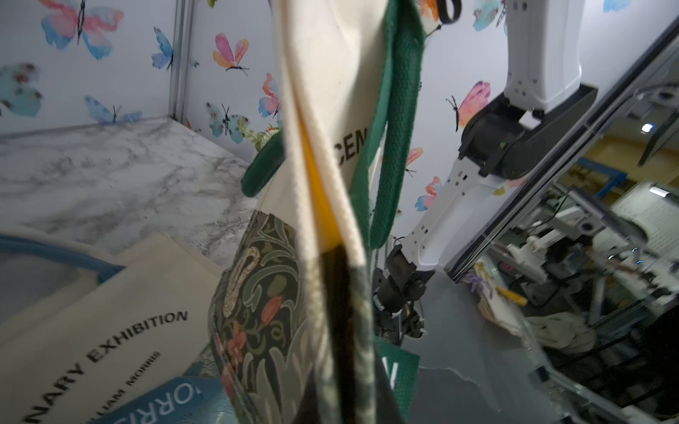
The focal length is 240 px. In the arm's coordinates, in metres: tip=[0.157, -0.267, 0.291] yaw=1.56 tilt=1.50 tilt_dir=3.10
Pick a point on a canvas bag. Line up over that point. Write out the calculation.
Canvas bag: at (71, 374)
Where the gripper would land: below the picture
Gap right in the picture ≈ -0.176 m
Gap up in the picture ≈ 0.072 m
Picture right, in the arm's axes = (cos(yaw), sin(yaw)) = (cos(1.56), sin(1.56)) = (0.011, 1.000)
Picture up, in the arm's axes = (-sin(yaw), cos(yaw)) = (-1.000, 0.011)
Move = gap right * picture right + gap up * picture up = -0.176 * (0.011, 1.000) + 0.072 * (-1.000, 0.011) = (-0.074, -0.175) m
Goal = tip + move = (0.157, -0.267) + (-0.074, -0.175) = (0.083, -0.442) m
Length of the move = sqrt((-0.074)^2 + (-0.175)^2) = 0.190 m
Lined up to begin with (within 0.02 m)? 0.190 >= 0.02, so no
